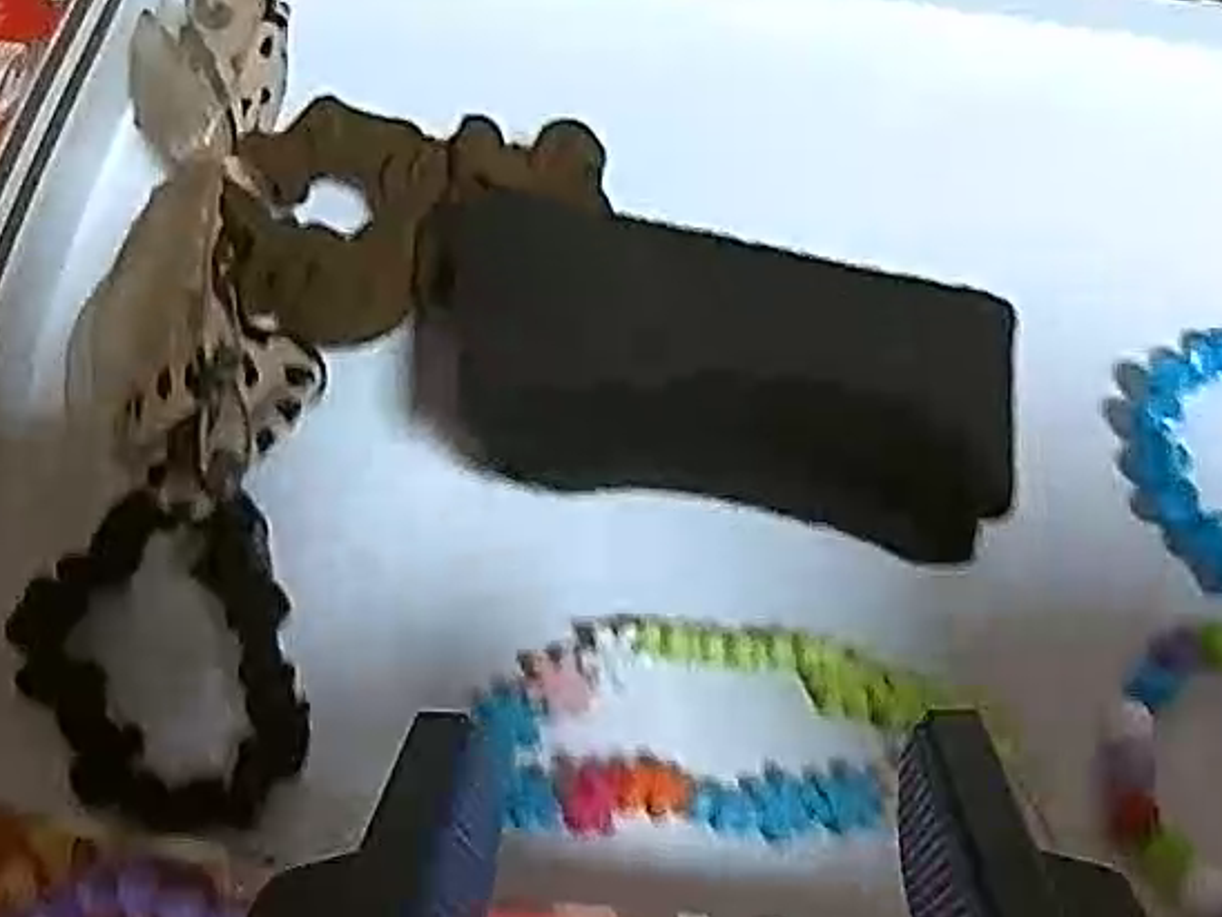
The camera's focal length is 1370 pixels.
Suppose the image is cut in two down the middle and only the right piece is saved. Is the black scrunchie in the saved piece?
1) no
2) yes
-> 1
Which horizontal direction in the image must a gripper holding the black scrunchie go to deliver it to the black foam block at pixel (621,355), right or left?
1) right
2) left
-> 1
Pulling a blind down over this picture from the top, which disappears first: the black foam block at pixel (621,355) or the black scrunchie?
1) the black scrunchie
2) the black foam block
-> 2
